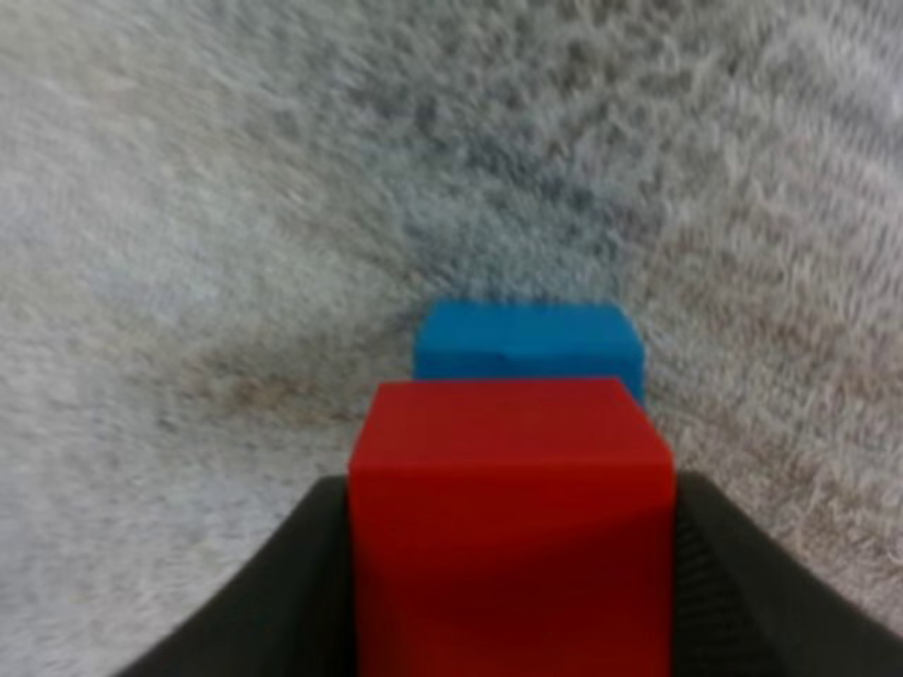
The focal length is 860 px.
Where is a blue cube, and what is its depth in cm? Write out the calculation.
Position in the image: (529, 343)
Endpoints: (416, 330), (643, 355)
Size in pixels = √((643 − 416)² + (355 − 330)²) = 228 px
Physical size ≈ 4.1 cm
Distance = focal length × physical size / size in pixels = 860 × 4.1 / 228 = 15.5 cm
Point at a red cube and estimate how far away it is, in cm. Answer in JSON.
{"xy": [511, 523], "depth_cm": 11.1}
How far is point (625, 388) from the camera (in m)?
0.141
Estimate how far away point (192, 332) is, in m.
0.188
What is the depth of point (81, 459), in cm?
19.5
